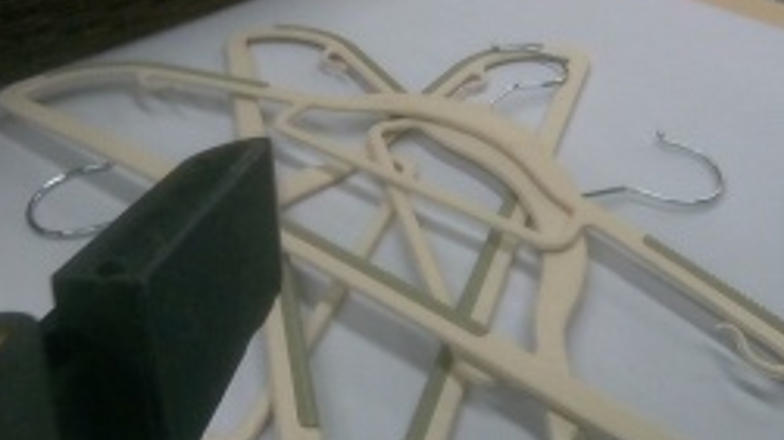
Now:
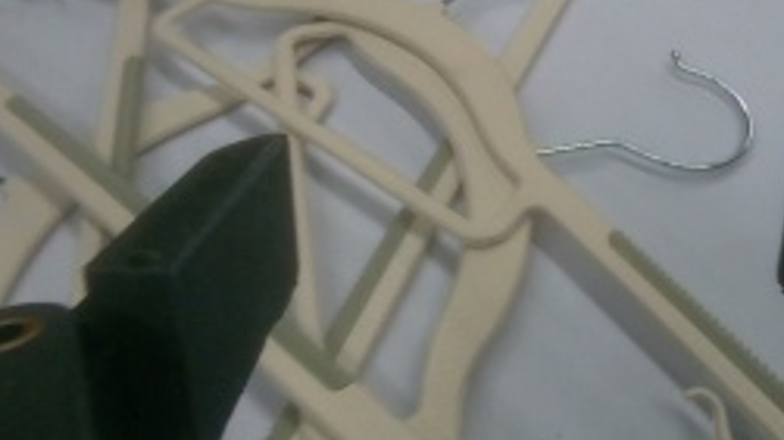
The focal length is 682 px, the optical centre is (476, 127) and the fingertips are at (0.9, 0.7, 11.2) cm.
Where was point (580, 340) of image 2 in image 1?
[635, 307]
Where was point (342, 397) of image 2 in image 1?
[484, 341]
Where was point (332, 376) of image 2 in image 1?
[473, 328]
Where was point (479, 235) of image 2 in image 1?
[552, 243]
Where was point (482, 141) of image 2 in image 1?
[539, 188]
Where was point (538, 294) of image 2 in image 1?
[598, 286]
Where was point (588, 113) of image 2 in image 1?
[606, 172]
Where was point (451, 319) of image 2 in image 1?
[545, 296]
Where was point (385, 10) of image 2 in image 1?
[447, 108]
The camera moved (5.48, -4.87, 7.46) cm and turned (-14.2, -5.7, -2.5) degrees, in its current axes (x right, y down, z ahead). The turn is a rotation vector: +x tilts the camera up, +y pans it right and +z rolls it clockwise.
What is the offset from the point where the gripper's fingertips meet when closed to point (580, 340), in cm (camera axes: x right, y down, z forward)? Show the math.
Match in image 1: (635, 307)
Lens distortion: small
Corrected for the turn = (635, 307) rotated by (14.2, 5.7, 2.5) degrees = (697, 144)
Disparity in y = 144 − 340 = -196 px
Pixels from centre = 144 − 127 = 17 px
Depth = (focal length × move down − pixels from centre × move ahead) / disparity = (682 × (-4.87) − 17 × 7.46) / (-196) = (-3321.34 − 126.82) / (-196) = -3448.16 / (-196) = 17.6 cm
Right of the camera = (x − centre x) × depth / focal length = (580 − 476) × 17.6 / 682 = 2.7 cm
Down from the camera = (y − centre y) × depth / focal length = (340 − 127) × 17.6 / 682 = 5.5 cm
Offset = (right, down, depth) − fingertips = (2.7, 5.5, 17.6) − (0.9, 0.7, 11.2) = (1.8, 4.8, 6.4) cm
Between the fingers? no
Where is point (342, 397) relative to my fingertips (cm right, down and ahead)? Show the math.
Match in image 1: (484, 341)
Lens distortion: small
Corrected for the turn = (484, 341) rotated by (14.2, 5.7, 2.5) degrees = (545, 168)
Disparity in y = 168 − 397 = -229 px
Pixels from centre = 168 − 127 = 41 px
Depth = (focal length × move down − pixels from centre × move ahead) / disparity = (682 × (-4.87) − 41 × 7.46) / (-229) = (-3321.34 − 305.86) / (-229) = -3627.2 / (-229) = 15.8 cm
Right of the camera = (x − centre x) × depth / focal length = (342 − 476) × 15.8 / 682 = -3.1 cm
Down from the camera = (y − centre y) × depth / focal length = (397 − 127) × 15.8 / 682 = 6.3 cm
Offset = (right, down, depth) − fingertips = (-3.1, 6.3, 15.8) − (0.9, 0.7, 11.2) = (-4.0, 5.6, 4.6) cm
Between the fingers? no
